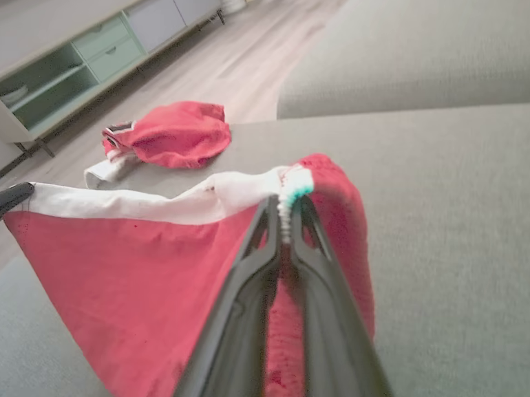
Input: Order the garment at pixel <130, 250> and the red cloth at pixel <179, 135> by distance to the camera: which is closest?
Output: the garment
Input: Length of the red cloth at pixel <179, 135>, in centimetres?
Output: about 18.0 cm
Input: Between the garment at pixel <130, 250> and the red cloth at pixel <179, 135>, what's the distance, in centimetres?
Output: about 28.1 cm
